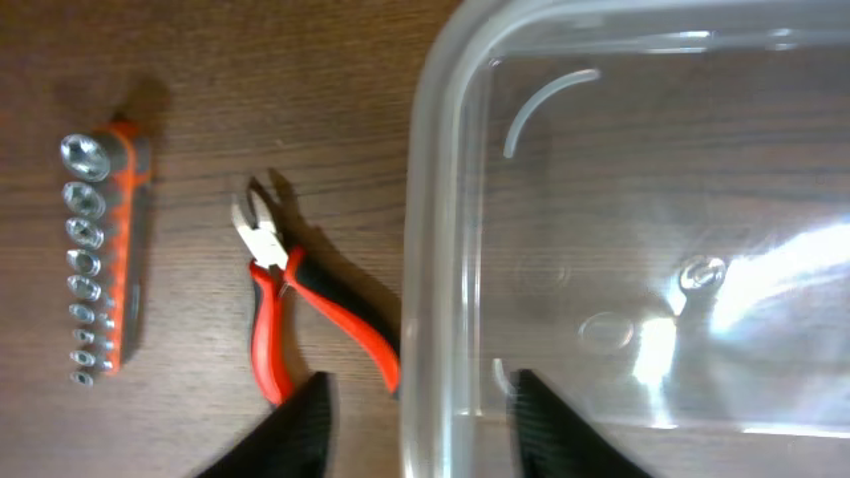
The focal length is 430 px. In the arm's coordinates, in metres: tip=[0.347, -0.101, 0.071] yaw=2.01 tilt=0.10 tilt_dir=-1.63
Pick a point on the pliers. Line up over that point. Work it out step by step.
Pliers: at (282, 267)
Going straight down, the gripper lands at: (443, 244)
Error right in the picture ≈ -0.063 m
Error up in the picture ≈ -0.009 m
Picture right, in the arm's axes = (cos(yaw), sin(yaw)) = (cos(2.01), sin(2.01)) = (-0.425, 0.905)
Picture up, in the arm's axes = (-sin(yaw), cos(yaw)) = (-0.905, -0.425)
Move = error right × picture right + error up × picture up = -0.063 × (-0.425, 0.905) + (-0.009) × (-0.905, -0.425) = (0.035, -0.053) m
New position = tip + move = (0.347, -0.101) + (0.035, -0.053) = (0.382, -0.154) m
Length of the move = √(0.035² + (-0.053)²) = 0.064 m
Lined up to begin with (within 0.02 m)? 0.064 ≥ 0.02, so no
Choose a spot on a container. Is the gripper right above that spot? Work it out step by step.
Container: at (630, 137)
Going straight down, the gripper lands at: (443, 244)
Error right in the picture ≈ 0.063 m
Error up in the picture ≈ 0.043 m
Picture right, in the arm's axes = (cos(yaw), sin(yaw)) = (cos(2.01), sin(2.01)) = (-0.425, 0.905)
Picture up, in the arm's axes = (-sin(yaw), cos(yaw)) = (-0.905, -0.425)
Move = error right × picture right + error up × picture up = 0.063 × (-0.425, 0.905) + 0.043 × (-0.905, -0.425) = (-0.066, 0.039) m
New position = tip + move = (0.347, -0.101) + (-0.066, 0.039) = (0.281, -0.062) m
Length of the move = √((-0.066)² + 0.039²) = 0.077 m
Lined up (within 0.02 m)? 0.077 ≥ 0.02, so no
